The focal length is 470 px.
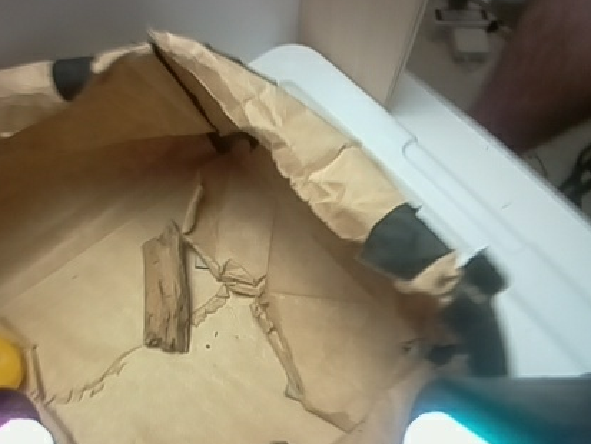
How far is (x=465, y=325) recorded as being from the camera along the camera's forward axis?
0.139m

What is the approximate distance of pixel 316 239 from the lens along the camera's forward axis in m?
0.249

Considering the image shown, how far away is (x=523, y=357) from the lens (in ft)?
0.755

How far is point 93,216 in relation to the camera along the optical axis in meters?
0.251

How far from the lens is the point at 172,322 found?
0.729 ft

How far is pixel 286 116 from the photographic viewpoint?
0.544 ft

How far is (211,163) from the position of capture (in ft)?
0.873

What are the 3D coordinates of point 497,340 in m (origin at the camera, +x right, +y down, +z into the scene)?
(0.057, 0.033, 0.139)

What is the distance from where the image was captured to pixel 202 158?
0.266m

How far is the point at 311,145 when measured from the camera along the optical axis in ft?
0.542
